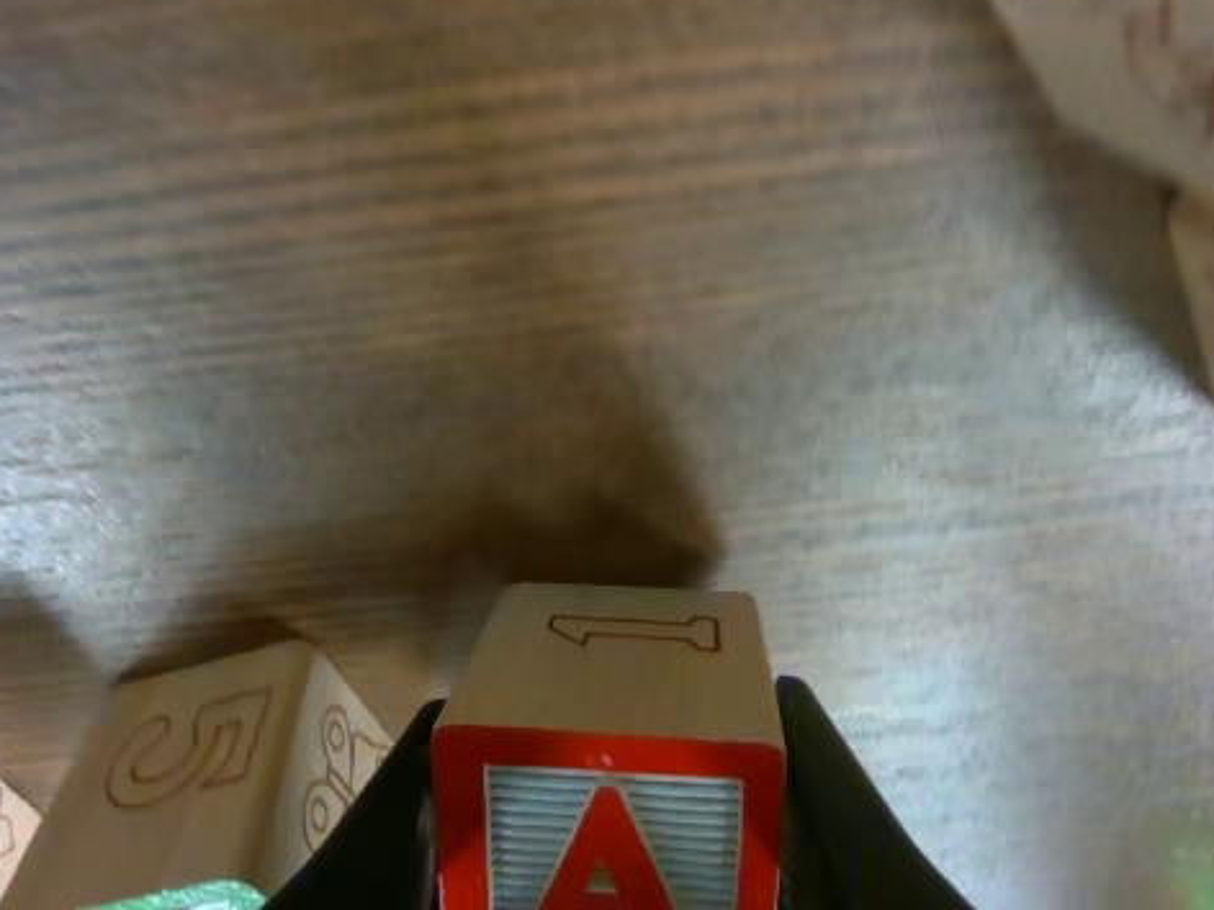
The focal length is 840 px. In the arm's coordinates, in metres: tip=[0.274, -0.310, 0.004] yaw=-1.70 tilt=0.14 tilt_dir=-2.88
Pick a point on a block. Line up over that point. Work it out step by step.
Block: at (608, 731)
Spot straight below the gripper: (583, 646)
Gap right in the picture ≈ 0.000 m
Gap up in the picture ≈ 0.020 m, after correcting for the viewing angle (in raw pixels, the point is below the landing spot)
Picture right, in the arm's axes = (cos(yaw), sin(yaw)) = (cos(-1.70), sin(-1.70)) = (-0.129, -0.992)
Picture up, in the arm's axes = (-sin(yaw), cos(yaw)) = (0.992, -0.129)
Move = gap right * picture right + gap up * picture up = 0.000 * (-0.129, -0.992) + 0.020 * (0.992, -0.129) = (0.020, -0.003) m
New position = tip + move = (0.274, -0.310) + (0.020, -0.003) = (0.294, -0.313) m
Distance to move = sqrt(0.020^2 + (-0.003)^2) = 0.02022 m
Already lined up (within 0.02 m)? 0.02022 >= 0.02, so no
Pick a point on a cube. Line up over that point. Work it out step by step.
Cube: at (237, 746)
Spot straight below the gripper: (583, 646)
Gap right in the picture ≈ -0.040 m
Gap up in the picture ≈ 0.001 m
Picture right, in the arm's axes = (cos(yaw), sin(yaw)) = (cos(-1.70), sin(-1.70)) = (-0.129, -0.992)
Picture up, in the arm's axes = (-sin(yaw), cos(yaw)) = (0.992, -0.129)
Move = gap right * picture right + gap up * picture up = -0.040 * (-0.129, -0.992) + 0.001 * (0.992, -0.129) = (0.006, 0.040) m
New position = tip + move = (0.274, -0.310) + (0.006, 0.040) = (0.280, -0.270) m
Distance to move = sqrt(0.006^2 + 0.040^2) = 0.040 m
Already lined up (within 0.02 m)? 0.040 >= 0.02, so no
